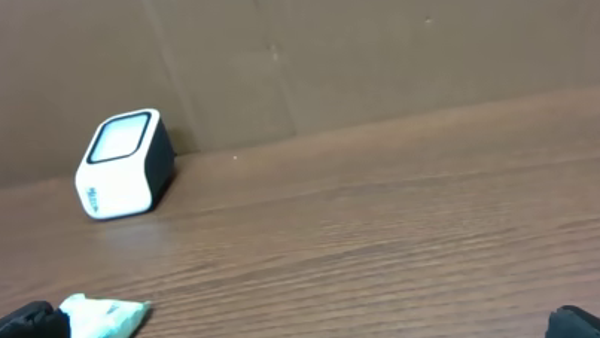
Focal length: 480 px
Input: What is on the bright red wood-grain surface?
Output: The wood-grain surface is brown, not bright red, and it has a white and black device and a pale green and white item on it.
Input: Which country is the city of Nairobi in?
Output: Nairobi is in Kenya.
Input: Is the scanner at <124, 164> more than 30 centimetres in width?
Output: no
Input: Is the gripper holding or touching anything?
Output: The left finger appears to be against or very near a crumpled pale green and white item, but nothing is clearly gripped between the fingers.
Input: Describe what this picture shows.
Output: A white and black box-shaped device sits on a brown wood-grain surface in front of a plain brownish backing, with a pale green and white item and dark gripper tips along the bottom edge.
